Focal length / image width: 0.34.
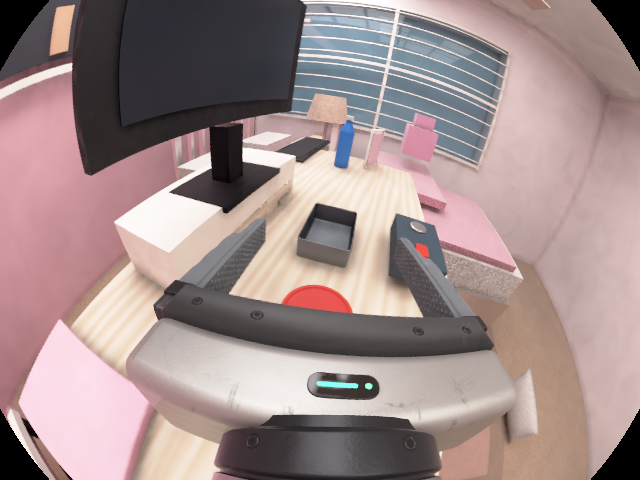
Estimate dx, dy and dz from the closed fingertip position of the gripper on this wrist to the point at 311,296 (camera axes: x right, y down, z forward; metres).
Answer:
(-0.024, 0.084, 0.107)

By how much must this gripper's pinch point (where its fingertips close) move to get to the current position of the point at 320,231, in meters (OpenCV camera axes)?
(-0.010, -0.020, 0.326)

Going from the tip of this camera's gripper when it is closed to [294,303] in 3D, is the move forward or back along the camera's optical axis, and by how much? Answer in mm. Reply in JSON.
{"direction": "forward", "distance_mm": 93}

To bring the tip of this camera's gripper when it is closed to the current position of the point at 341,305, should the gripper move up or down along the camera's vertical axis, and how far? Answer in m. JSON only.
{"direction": "down", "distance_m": 0.097}

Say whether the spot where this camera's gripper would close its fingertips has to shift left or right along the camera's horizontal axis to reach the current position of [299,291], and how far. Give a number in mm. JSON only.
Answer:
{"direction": "left", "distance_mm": 42}

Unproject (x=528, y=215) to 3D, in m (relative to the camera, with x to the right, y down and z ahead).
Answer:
(2.533, -0.298, 1.773)

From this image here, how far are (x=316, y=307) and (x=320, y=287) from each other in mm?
37

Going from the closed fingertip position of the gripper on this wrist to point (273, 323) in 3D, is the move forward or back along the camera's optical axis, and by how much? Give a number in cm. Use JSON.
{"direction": "back", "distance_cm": 14.0}

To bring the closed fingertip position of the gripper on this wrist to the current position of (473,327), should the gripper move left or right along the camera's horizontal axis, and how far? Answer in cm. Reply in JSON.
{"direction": "right", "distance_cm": 5.4}

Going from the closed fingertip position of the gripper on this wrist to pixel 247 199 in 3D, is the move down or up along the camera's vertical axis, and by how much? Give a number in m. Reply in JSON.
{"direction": "up", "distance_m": 0.083}

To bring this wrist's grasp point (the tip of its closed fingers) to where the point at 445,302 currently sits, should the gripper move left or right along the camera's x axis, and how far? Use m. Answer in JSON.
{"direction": "right", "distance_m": 0.061}

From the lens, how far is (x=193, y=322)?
60 mm

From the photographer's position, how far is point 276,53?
0.37 metres

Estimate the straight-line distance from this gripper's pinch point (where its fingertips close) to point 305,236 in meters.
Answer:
0.30

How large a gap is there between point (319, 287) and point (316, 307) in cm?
3.7

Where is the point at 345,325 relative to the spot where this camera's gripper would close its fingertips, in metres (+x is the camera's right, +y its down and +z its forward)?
(-0.003, 0.030, -0.137)

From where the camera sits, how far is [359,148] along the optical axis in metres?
2.07

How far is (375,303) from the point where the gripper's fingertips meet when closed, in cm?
23.2

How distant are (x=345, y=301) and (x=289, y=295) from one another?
0.273ft

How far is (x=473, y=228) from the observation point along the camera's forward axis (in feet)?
3.58
